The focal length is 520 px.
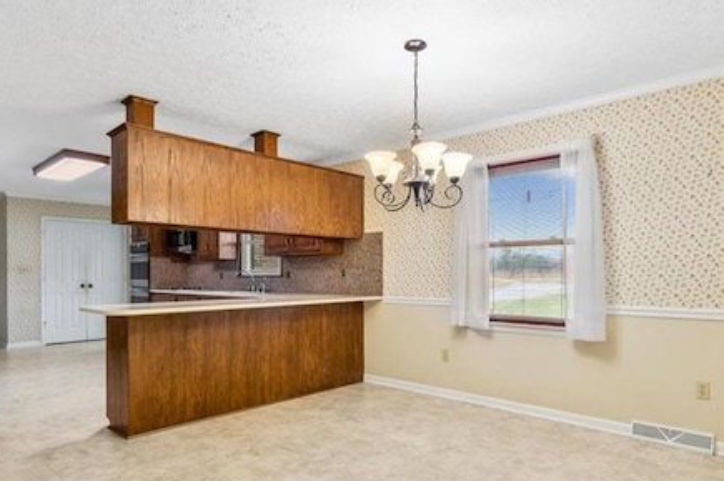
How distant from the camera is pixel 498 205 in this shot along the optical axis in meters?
4.38

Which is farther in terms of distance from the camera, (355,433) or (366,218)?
(366,218)

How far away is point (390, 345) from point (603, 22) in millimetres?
3330

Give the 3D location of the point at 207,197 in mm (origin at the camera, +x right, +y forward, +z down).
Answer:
(-1217, 4054, -334)

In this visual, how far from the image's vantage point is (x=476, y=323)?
170 inches

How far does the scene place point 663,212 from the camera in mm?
3504

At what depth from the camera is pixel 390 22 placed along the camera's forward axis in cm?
266

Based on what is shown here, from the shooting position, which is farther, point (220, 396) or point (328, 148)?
point (328, 148)

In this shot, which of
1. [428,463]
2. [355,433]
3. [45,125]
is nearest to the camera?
[428,463]

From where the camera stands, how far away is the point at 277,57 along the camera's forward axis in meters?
3.08

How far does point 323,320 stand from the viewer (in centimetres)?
499

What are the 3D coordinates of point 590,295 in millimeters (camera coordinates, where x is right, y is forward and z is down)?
(1598, 3651, 391)

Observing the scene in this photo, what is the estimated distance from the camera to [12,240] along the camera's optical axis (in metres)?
7.56

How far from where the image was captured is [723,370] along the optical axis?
3228 mm

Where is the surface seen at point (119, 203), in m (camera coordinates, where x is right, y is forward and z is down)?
(-1.72, 3.64, -0.25)

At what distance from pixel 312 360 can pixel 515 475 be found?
2402 mm

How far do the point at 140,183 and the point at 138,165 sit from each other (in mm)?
127

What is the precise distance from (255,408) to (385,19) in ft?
10.4

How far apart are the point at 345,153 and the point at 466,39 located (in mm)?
2733

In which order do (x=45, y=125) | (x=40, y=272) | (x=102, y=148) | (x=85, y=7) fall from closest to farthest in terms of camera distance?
(x=85, y=7), (x=45, y=125), (x=102, y=148), (x=40, y=272)

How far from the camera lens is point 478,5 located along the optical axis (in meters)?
2.52

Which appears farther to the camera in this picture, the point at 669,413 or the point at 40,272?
the point at 40,272

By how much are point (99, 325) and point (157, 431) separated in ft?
19.1
